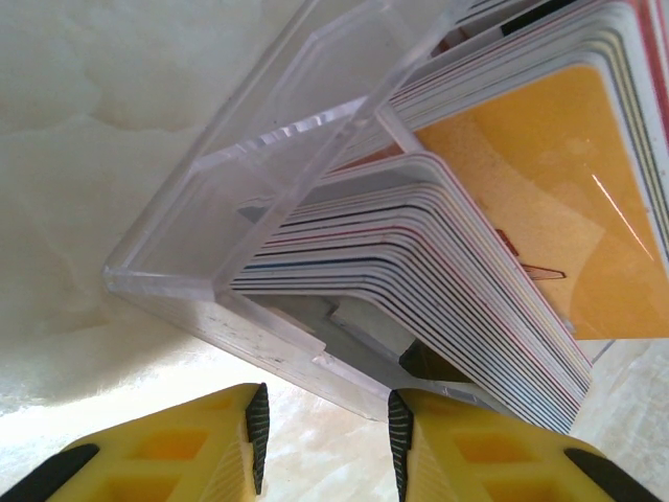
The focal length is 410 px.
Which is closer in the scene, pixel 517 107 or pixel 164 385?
pixel 517 107

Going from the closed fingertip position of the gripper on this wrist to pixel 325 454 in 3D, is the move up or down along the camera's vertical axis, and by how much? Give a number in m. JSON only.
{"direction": "down", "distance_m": 0.035}

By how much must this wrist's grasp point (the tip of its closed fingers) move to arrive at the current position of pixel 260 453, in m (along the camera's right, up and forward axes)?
(-0.015, -0.009, -0.005)

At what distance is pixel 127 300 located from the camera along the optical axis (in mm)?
93

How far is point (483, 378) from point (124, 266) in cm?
7.9

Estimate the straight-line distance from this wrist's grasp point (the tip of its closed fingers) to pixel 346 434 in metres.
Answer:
0.060

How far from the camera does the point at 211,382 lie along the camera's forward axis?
11.1cm

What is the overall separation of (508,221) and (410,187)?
30 millimetres

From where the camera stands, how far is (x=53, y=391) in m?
0.091

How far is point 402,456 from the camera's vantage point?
3.36 inches

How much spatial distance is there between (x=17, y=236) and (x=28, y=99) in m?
0.026

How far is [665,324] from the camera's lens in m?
0.095

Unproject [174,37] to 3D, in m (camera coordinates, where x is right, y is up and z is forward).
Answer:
(-0.032, 0.045, 0.085)

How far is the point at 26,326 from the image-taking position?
0.279 feet

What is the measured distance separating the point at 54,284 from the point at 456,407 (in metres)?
0.085

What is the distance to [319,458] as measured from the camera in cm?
14.2

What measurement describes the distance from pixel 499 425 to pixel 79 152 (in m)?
0.095

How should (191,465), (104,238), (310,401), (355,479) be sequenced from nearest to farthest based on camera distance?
1. (191,465)
2. (104,238)
3. (310,401)
4. (355,479)

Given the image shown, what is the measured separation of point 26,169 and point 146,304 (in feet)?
0.115

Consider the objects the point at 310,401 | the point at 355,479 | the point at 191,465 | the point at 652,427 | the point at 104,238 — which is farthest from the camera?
the point at 652,427

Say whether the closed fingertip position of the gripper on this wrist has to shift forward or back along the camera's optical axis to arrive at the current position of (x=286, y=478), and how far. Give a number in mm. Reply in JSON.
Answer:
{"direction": "forward", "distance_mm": 42}

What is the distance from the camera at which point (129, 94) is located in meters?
0.083

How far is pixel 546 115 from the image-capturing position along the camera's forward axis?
66mm

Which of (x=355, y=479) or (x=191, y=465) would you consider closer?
(x=191, y=465)

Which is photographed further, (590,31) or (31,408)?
(31,408)

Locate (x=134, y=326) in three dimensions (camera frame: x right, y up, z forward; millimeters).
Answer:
(-46, -17, 97)

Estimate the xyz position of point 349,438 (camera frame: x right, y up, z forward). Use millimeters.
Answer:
(8, -66, 147)
